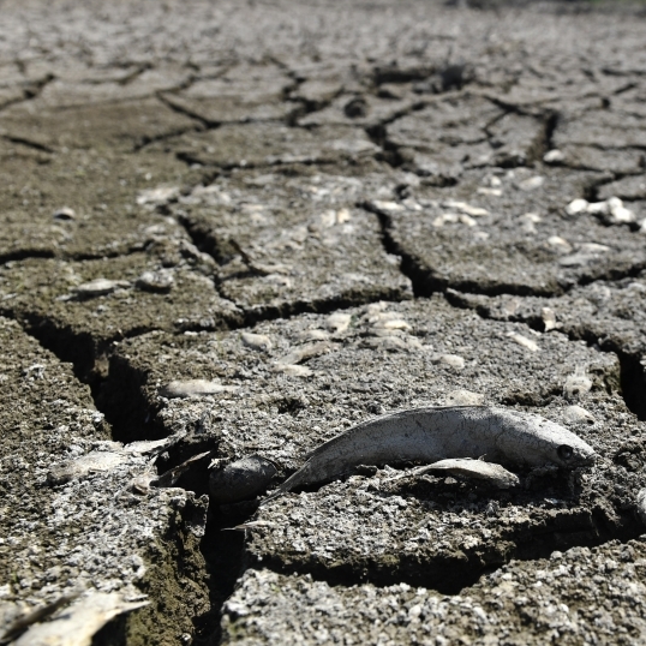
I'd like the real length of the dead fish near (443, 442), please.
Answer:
105 mm
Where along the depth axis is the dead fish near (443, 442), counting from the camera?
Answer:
391 mm
